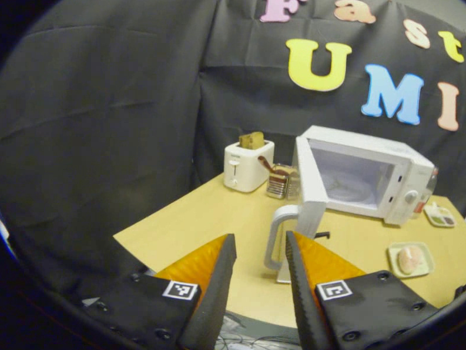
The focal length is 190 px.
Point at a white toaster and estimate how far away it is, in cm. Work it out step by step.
Position in the image: (245, 172)
Edge pixels: (224, 166), (264, 166)
Size in the image = 264 − 224 = 40 px
Physical size ≈ 14.8 cm
Distance from the camera = focal length × physical size / size in the image = 190 × 14.8 / 40 = 70.3 cm
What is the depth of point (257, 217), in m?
0.550
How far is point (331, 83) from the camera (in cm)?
88.4
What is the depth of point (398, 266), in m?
0.314
